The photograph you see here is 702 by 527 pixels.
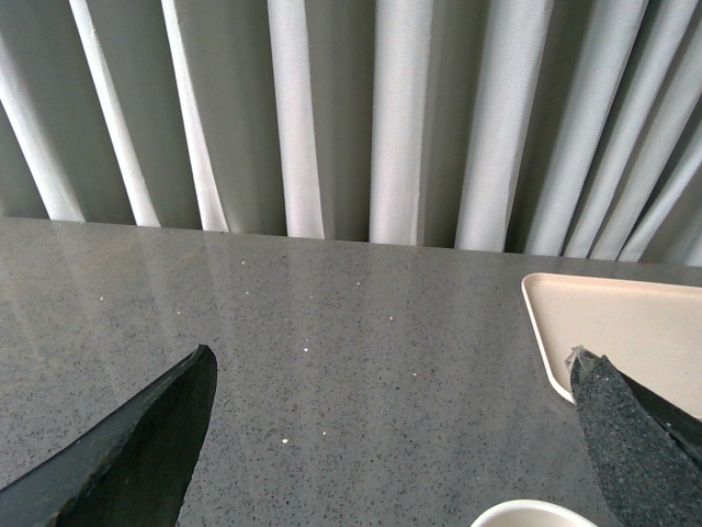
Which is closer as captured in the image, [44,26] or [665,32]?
[665,32]

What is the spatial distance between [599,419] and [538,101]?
553 millimetres

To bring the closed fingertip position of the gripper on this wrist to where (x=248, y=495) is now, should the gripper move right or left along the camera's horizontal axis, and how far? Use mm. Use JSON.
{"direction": "left", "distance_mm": 84}

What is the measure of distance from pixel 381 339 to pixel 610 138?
1.224 ft

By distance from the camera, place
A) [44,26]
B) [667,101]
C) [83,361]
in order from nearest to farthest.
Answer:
1. [83,361]
2. [667,101]
3. [44,26]

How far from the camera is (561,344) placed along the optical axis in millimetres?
472

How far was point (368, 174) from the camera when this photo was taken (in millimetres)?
648

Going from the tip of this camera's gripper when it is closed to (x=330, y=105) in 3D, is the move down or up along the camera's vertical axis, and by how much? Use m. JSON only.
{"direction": "up", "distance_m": 0.234}

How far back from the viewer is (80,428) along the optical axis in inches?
14.67

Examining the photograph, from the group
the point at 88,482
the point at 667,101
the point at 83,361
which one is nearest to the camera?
the point at 88,482

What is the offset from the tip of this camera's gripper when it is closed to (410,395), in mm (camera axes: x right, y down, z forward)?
(48, 95, 304)

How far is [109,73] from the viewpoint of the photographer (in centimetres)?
55.7

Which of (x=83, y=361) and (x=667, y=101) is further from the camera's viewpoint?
(x=667, y=101)

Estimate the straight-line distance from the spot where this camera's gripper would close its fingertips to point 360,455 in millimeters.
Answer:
281

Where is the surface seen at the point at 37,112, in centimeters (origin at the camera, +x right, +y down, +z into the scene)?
(-44.4, -22.4, 61.7)

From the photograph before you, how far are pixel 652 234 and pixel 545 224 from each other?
14.1 cm

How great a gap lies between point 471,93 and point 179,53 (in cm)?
36.4

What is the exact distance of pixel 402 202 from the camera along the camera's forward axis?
620mm

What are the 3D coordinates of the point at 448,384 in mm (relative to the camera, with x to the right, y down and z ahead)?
(94, 110, 419)

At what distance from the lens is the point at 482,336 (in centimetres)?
48.1

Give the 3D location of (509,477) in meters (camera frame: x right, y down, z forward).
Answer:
(0.125, 0.161, 0.339)

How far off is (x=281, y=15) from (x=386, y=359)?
40.1 cm

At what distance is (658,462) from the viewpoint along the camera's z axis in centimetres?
7.4

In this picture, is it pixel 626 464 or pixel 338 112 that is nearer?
pixel 626 464

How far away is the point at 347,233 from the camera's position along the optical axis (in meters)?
0.695

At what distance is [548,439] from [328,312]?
0.853ft

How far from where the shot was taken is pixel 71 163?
2.220 ft
